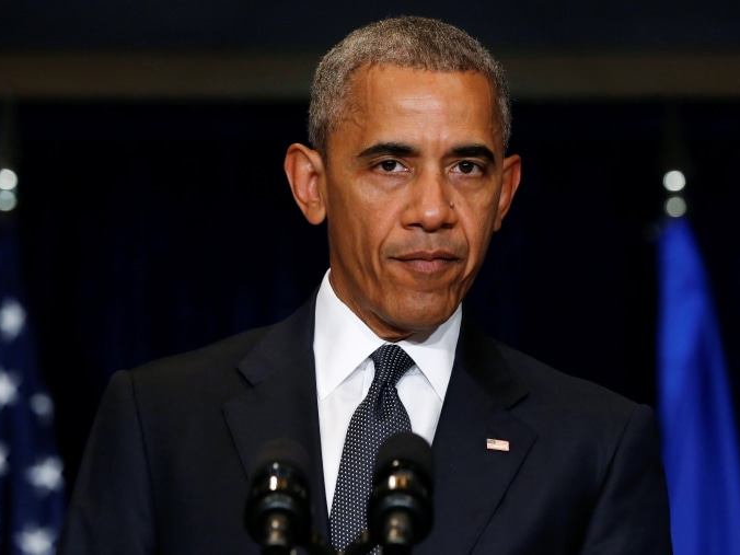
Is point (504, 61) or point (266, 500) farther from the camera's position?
point (504, 61)

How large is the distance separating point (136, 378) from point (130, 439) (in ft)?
0.53

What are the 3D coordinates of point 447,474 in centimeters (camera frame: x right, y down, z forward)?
(10, 27, 363)

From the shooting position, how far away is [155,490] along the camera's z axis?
11.9ft

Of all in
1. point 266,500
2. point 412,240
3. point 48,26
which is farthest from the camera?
point 48,26

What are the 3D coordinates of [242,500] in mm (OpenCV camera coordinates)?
(-170, 297, 3561)

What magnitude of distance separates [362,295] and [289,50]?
5.39 meters

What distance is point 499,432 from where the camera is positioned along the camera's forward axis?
373 cm

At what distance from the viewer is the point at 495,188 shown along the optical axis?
3.69m

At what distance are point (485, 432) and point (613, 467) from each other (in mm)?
184

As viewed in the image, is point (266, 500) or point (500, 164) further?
point (500, 164)

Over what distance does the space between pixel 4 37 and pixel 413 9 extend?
5.37ft

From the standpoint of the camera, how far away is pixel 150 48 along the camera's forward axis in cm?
909

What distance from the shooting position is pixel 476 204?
3.61m

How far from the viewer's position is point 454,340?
3.93 metres

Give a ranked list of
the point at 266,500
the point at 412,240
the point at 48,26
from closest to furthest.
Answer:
the point at 266,500, the point at 412,240, the point at 48,26

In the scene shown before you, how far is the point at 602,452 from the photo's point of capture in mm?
3720

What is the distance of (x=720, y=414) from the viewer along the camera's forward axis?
8.72 m

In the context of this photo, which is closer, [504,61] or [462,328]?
[462,328]

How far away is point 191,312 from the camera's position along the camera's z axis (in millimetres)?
9165

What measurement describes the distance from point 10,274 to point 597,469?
555cm

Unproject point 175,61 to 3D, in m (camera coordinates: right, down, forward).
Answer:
(-0.67, -0.74, 9.20)

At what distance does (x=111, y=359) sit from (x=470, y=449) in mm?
5526
